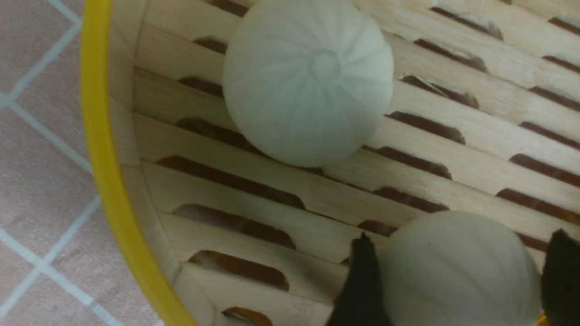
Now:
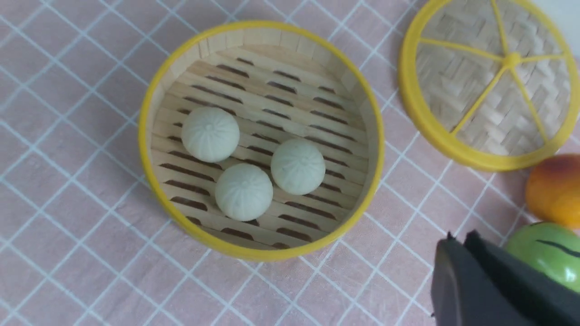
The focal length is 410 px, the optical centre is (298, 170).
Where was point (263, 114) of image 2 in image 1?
[433, 20]
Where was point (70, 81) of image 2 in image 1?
out of view
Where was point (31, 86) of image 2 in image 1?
out of view
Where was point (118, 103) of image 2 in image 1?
out of view
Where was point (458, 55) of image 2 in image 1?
out of view
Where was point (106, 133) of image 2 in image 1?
[16, 67]
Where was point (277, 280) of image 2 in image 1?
out of view
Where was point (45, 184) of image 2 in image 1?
out of view
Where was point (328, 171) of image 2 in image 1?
out of view
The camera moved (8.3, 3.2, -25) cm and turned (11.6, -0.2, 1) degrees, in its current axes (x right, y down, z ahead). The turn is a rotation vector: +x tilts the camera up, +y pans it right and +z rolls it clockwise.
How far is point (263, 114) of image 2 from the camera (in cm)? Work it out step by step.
Match in image 1: (433, 20)
Lens distortion: small
With the camera's turn undone = (433, 20) rotated by (-11.6, 0.2, -1) degrees = (426, 106)
Disparity in x = 426 - 263 = 163 px
Pixels from centre = 426 - 298 = 128 px
Depth = (focal length * move right - pixels from centre * move ahead) / disparity = (410 * 8.3 - 128 * (-25)) / 163 = (3403 - (-3200)) / 163 = 6603 / 163 = 40.5 cm
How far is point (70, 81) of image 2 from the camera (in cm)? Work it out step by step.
Match in image 1: out of view, so can't triangulate
Estimated depth ~ 42.5 cm
